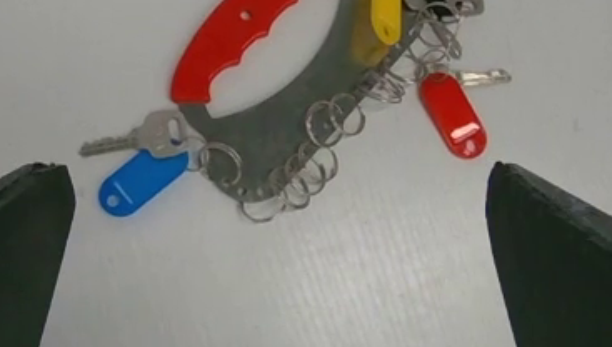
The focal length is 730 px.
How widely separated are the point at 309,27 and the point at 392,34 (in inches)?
1.72

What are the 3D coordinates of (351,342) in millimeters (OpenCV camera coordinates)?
(21, 79, 355)

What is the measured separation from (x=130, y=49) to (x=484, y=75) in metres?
0.18

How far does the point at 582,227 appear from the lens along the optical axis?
106mm

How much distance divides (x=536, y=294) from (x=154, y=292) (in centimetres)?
25.3

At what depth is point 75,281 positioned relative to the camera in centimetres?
34.5

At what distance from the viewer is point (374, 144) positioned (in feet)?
1.21

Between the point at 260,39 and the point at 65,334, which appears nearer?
the point at 65,334

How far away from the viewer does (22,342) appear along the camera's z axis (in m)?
0.13

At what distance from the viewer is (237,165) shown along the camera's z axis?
35.8 cm

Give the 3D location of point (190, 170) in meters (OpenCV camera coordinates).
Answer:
(-0.057, -0.002, 0.357)

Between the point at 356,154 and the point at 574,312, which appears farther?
the point at 356,154

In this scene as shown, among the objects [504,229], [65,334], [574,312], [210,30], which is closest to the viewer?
[574,312]

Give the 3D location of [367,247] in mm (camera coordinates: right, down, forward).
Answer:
(30, 35, 362)

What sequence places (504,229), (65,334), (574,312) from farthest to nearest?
(65,334), (504,229), (574,312)

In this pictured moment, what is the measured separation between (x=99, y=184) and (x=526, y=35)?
23.5cm

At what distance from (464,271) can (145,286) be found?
0.15 metres

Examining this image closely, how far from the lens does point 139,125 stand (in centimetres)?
35.7

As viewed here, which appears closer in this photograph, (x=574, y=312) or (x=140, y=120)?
(x=574, y=312)

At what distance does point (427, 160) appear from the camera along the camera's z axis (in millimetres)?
371

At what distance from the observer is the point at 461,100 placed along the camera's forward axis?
14.76 inches

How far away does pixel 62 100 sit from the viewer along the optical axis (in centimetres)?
35.5

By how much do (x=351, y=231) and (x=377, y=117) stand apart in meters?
0.06
